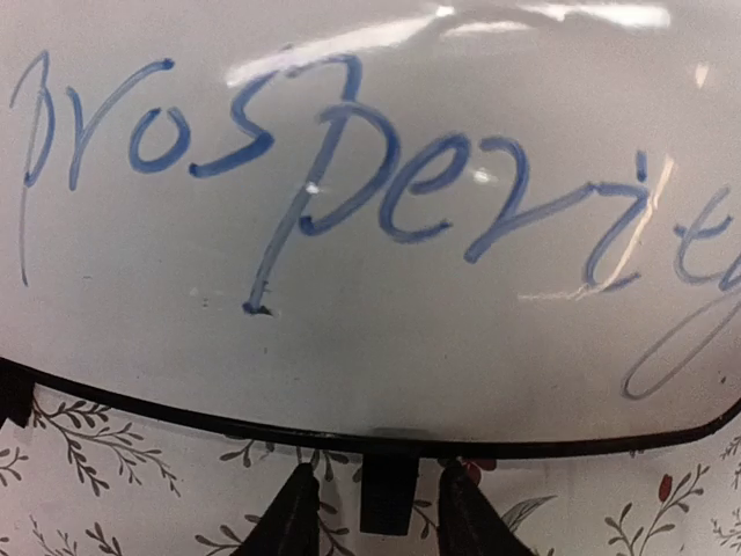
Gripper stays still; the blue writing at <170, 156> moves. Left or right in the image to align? right
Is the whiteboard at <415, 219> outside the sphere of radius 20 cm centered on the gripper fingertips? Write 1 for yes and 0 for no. 0
